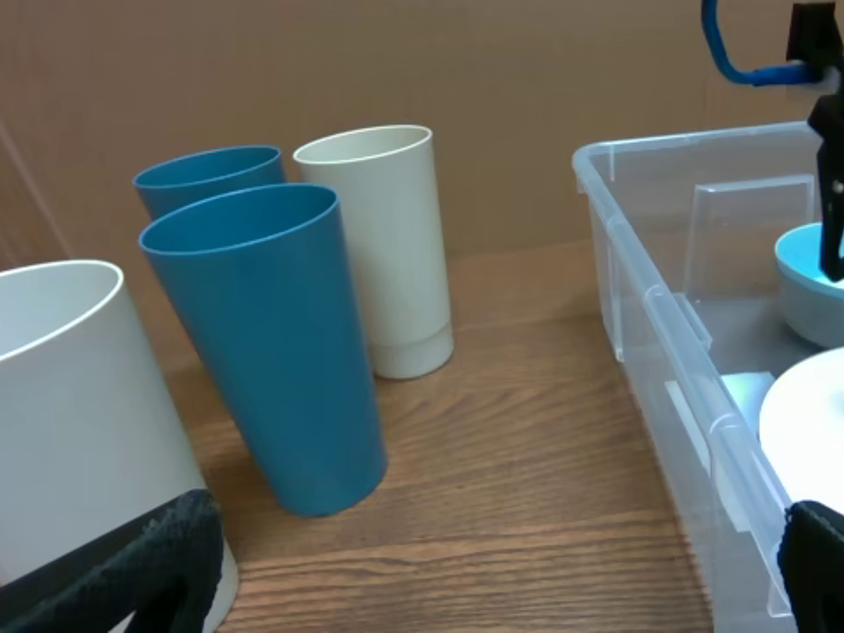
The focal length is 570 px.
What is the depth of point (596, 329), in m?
0.460
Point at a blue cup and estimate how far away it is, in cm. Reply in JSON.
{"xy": [245, 252], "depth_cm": 23.1}
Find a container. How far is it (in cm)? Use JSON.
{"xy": [702, 194], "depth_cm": 43.5}
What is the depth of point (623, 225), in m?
0.288
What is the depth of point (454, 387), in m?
0.413
